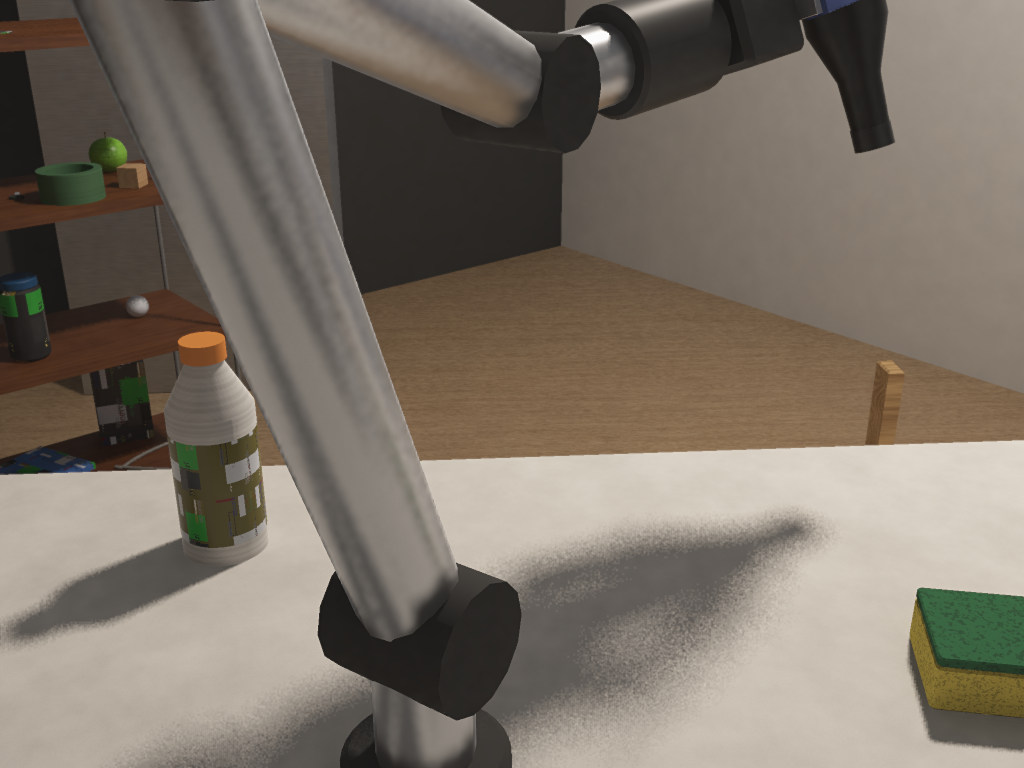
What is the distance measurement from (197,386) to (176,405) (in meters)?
0.020

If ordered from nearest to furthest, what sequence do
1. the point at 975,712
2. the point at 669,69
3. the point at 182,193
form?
the point at 182,193 < the point at 975,712 < the point at 669,69

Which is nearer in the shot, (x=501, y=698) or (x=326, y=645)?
(x=326, y=645)

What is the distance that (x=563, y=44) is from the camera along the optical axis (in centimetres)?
59.3

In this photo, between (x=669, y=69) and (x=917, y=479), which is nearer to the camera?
(x=669, y=69)

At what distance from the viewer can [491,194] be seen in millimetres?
4011

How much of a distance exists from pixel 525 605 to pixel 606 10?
37.6 cm

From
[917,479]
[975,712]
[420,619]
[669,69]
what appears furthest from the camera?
[917,479]

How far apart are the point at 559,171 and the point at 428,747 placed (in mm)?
3825

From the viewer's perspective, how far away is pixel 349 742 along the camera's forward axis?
542 mm

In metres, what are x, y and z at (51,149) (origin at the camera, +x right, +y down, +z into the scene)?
(-1.152, -0.587, 2.715)

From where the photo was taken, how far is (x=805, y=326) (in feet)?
11.401

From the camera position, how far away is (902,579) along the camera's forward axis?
28.98 inches

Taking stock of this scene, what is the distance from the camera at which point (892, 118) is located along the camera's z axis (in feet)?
10.103

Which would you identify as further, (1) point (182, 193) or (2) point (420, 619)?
(2) point (420, 619)

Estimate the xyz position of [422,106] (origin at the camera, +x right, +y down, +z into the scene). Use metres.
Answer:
(-0.305, -0.946, 3.697)

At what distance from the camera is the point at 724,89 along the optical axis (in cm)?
350.7

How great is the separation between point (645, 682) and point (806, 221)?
296.2 centimetres

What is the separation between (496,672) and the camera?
508 millimetres

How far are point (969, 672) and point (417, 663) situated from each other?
0.324 meters

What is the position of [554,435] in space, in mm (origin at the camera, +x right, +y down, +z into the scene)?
(108, 131, 2752)

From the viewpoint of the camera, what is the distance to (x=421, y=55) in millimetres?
451

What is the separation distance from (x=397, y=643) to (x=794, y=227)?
3.165 metres
